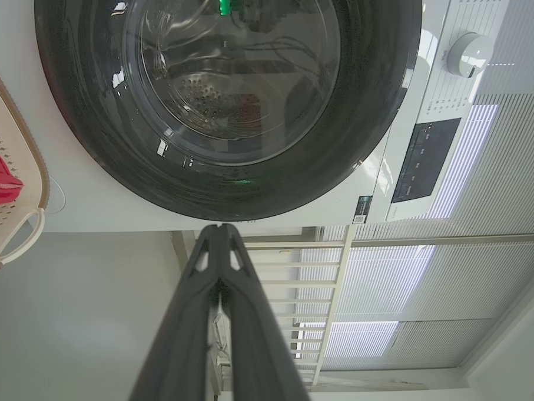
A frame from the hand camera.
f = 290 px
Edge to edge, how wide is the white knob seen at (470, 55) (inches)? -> 2.1
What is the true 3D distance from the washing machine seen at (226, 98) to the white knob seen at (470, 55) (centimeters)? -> 35.7
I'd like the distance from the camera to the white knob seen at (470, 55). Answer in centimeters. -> 39.3
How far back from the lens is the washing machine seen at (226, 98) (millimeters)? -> 472
